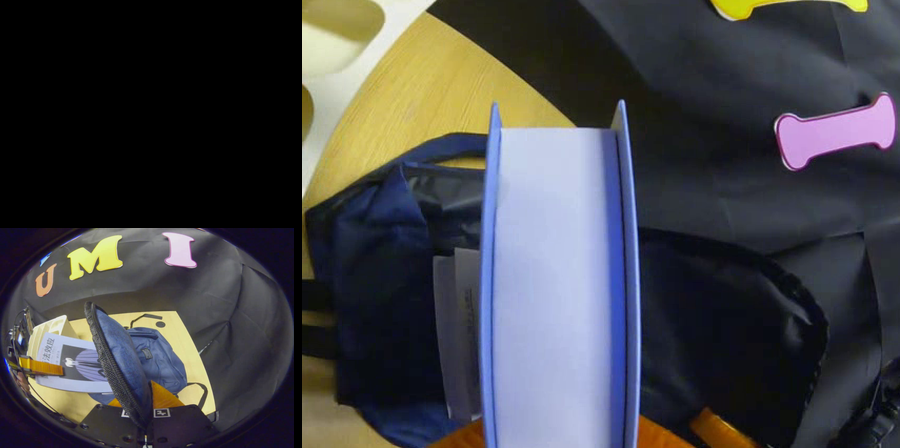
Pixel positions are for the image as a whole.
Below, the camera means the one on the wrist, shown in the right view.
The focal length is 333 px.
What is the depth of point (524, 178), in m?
0.099
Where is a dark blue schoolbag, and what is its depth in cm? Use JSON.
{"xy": [382, 310], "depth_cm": 23.3}
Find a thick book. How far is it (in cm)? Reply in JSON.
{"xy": [558, 331], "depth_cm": 9.1}
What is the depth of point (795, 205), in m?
0.639
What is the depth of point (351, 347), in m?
0.217
